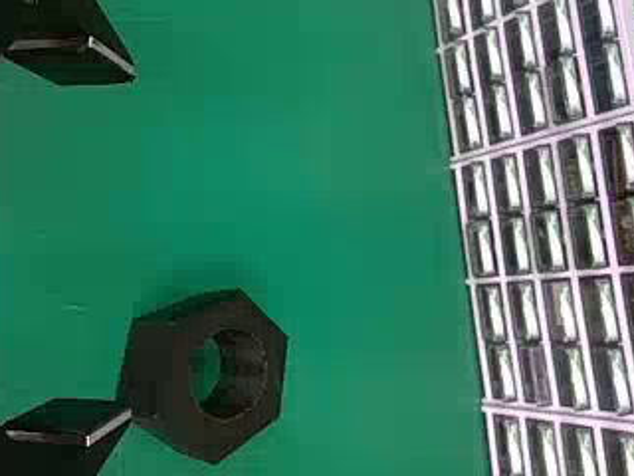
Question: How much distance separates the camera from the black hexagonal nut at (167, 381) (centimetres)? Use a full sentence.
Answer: The black hexagonal nut at (167, 381) is at a depth of 22.3 cm.

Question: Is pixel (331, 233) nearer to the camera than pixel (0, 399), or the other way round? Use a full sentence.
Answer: Between pixel (0, 399) and pixel (331, 233), the lens is nearest to pixel (0, 399).

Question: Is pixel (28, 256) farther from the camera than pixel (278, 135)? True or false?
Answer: False

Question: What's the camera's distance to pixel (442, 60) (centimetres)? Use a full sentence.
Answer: Pixel (442, 60) appears at a camera distance of 59.2 cm.

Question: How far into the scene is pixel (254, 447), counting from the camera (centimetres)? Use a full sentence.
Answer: The distance from the camera to pixel (254, 447) is 30.7 cm.

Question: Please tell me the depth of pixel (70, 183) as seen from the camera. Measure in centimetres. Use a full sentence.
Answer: The camera is separated from pixel (70, 183) by 25.3 cm.

